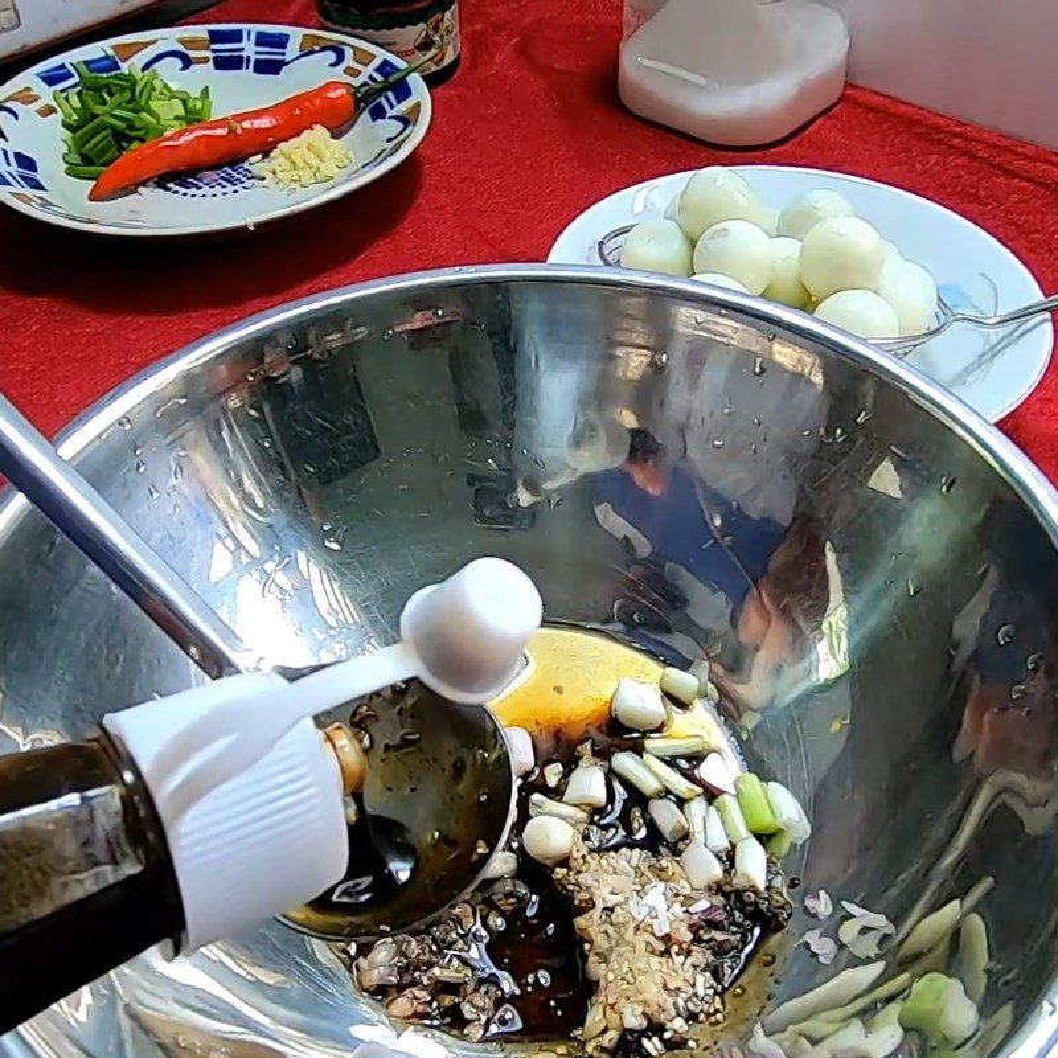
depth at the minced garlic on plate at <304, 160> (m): 0.738
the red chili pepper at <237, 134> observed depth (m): 0.755
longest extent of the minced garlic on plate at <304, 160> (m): 0.034
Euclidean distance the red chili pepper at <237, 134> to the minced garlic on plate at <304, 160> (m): 0.033
